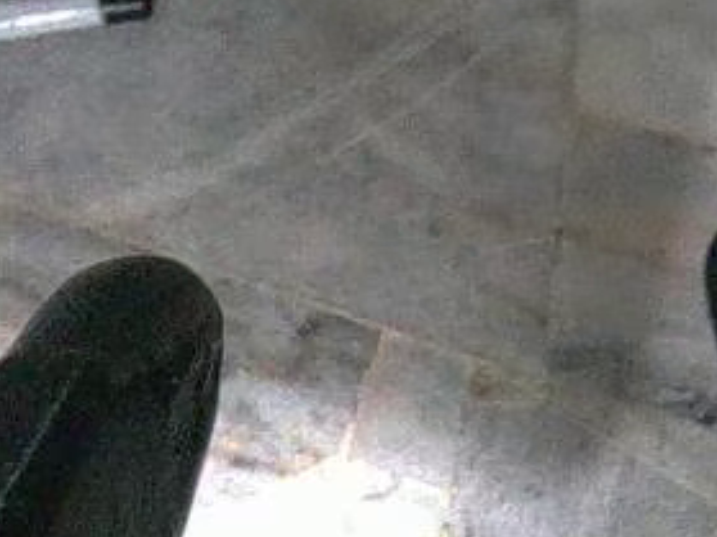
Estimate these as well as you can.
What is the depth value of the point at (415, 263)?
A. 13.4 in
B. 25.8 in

B. 25.8 in

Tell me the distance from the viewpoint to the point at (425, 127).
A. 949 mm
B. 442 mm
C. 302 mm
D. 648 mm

D. 648 mm

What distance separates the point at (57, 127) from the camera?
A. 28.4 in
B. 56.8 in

A. 28.4 in

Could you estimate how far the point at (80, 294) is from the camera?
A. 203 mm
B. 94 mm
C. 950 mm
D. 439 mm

B. 94 mm

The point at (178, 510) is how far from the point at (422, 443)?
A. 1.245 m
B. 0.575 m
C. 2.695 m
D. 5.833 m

B. 0.575 m

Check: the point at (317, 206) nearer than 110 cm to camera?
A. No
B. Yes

B. Yes

